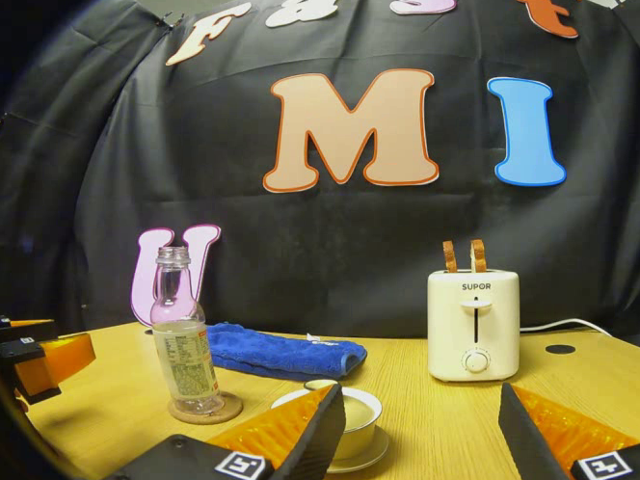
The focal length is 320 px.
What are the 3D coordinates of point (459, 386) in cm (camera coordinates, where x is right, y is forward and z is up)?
(17.2, 34.3, -22.7)

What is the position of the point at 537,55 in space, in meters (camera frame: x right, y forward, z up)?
(0.505, 0.542, 0.587)

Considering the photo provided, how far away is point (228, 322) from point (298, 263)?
268 millimetres

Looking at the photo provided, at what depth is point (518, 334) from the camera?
0.331m

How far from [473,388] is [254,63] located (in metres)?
1.003

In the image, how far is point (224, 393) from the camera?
1.175 ft

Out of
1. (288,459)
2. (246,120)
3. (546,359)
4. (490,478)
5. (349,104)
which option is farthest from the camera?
(246,120)

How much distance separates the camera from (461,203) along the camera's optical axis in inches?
23.19

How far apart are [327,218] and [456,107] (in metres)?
0.405

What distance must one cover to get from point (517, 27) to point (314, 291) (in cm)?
98.9

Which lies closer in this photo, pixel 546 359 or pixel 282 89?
pixel 546 359

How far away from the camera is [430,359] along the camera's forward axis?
0.388 meters

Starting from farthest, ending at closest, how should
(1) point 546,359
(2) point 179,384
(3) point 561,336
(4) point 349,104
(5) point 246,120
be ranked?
(5) point 246,120 > (4) point 349,104 > (3) point 561,336 > (1) point 546,359 > (2) point 179,384

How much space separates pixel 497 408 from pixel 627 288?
0.496 meters

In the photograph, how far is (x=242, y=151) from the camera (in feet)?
2.447

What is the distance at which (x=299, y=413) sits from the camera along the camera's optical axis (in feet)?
0.380

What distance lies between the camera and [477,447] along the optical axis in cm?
19.4

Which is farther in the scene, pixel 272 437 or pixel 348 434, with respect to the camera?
pixel 348 434

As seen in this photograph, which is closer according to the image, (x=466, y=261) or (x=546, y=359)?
(x=546, y=359)

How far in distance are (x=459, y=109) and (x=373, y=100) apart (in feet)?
0.645

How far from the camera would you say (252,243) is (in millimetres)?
733

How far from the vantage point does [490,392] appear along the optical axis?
307 millimetres

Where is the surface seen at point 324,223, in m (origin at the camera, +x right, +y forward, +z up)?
(0.009, 0.684, 0.041)
